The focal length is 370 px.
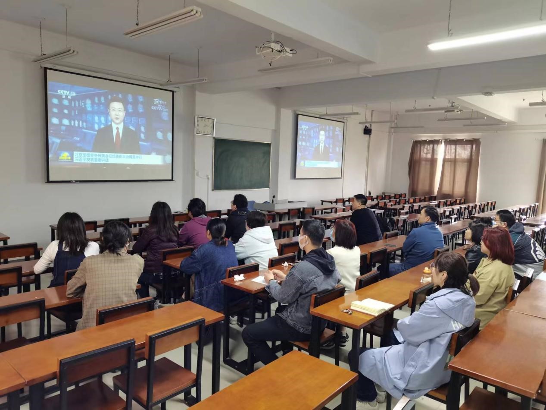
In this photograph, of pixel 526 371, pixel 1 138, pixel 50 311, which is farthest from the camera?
pixel 1 138

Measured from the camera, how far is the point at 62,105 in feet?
20.3

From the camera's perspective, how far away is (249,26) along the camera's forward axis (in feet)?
18.0

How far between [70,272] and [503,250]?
329 cm

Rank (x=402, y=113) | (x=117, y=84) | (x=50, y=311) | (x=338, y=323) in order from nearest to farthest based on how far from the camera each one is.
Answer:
(x=338, y=323), (x=50, y=311), (x=117, y=84), (x=402, y=113)

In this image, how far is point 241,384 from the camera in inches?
62.2

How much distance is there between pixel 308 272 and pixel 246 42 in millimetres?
4951

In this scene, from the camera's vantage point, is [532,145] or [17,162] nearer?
[17,162]

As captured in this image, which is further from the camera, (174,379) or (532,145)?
(532,145)

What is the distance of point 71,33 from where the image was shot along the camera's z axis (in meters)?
6.08

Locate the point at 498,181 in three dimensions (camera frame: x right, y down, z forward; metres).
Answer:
(7.36, -0.75, 12.16)

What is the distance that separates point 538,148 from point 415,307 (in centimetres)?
1151

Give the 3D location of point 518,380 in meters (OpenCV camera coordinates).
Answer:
(1.13, 0.81, 1.71)

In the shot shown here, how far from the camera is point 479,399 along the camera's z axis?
78.8 inches

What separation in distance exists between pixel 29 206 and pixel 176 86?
348 centimetres

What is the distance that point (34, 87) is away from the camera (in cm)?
598

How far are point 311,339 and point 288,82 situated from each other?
5670 millimetres

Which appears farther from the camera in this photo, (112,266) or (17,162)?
(17,162)

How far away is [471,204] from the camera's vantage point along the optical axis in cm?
1084

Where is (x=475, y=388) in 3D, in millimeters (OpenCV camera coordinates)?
(1147, 1039, 2109)

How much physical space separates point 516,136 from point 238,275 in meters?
12.0

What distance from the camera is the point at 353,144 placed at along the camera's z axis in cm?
1274

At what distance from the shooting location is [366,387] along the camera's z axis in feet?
8.30
